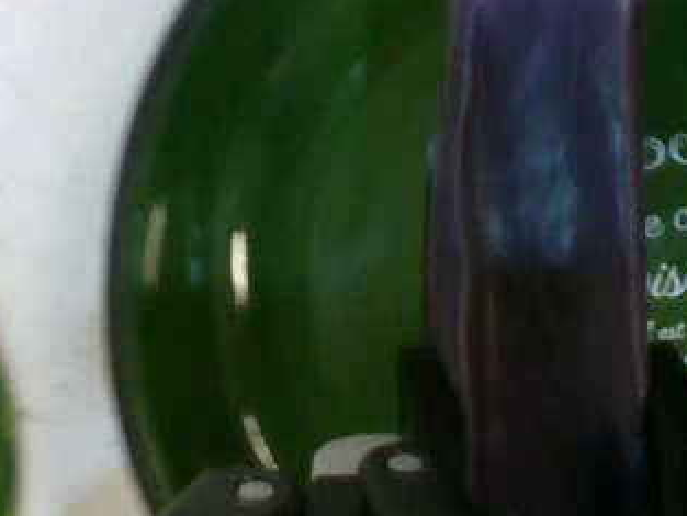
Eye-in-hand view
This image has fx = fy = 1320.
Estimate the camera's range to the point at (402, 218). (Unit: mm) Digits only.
295
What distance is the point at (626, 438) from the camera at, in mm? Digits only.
162
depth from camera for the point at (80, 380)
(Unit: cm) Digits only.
30.5
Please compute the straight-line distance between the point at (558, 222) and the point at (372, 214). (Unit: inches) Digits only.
5.4
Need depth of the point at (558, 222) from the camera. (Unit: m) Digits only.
0.162
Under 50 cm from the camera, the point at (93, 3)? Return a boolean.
True
